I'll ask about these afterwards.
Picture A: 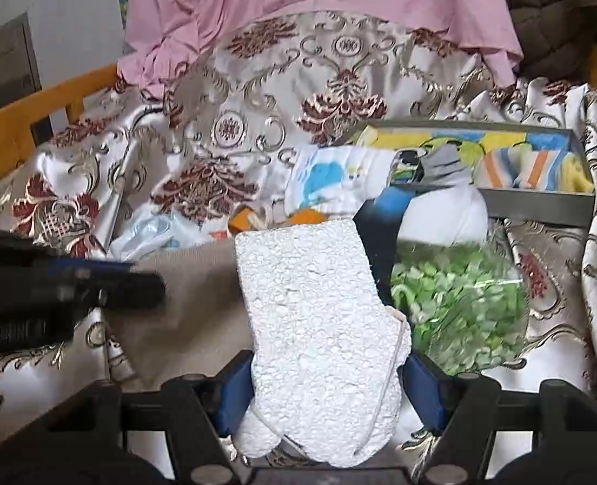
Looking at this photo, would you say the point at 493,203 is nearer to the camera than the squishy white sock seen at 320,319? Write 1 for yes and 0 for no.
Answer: 0
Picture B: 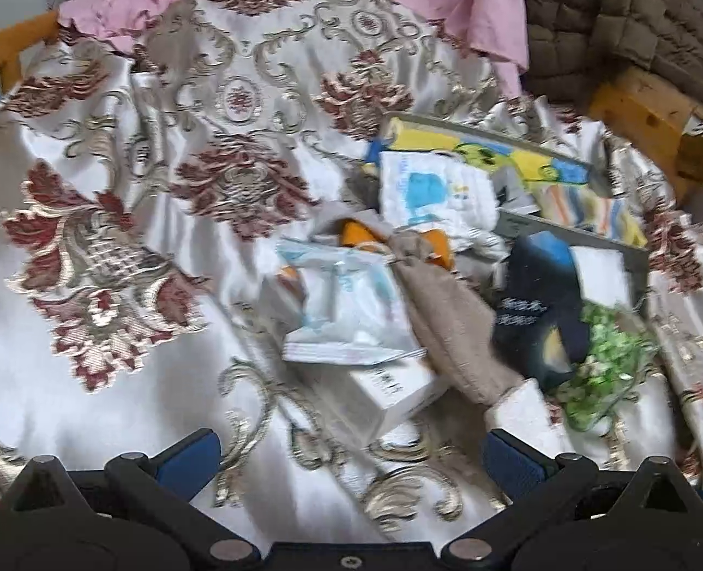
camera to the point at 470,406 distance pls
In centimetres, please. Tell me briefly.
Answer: Somewhere near 27.6 centimetres.
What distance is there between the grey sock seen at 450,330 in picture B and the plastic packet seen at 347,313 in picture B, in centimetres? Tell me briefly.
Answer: Somewhere around 6.6 centimetres.
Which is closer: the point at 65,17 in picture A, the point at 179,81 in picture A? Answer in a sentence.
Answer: The point at 179,81 in picture A sits closer.
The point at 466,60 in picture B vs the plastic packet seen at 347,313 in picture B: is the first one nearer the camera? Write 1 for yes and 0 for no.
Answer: 0
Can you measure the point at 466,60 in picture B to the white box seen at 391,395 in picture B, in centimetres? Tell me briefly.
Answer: ~69.8 centimetres
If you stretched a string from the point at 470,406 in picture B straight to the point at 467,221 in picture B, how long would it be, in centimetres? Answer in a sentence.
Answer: I get 19.5 centimetres.
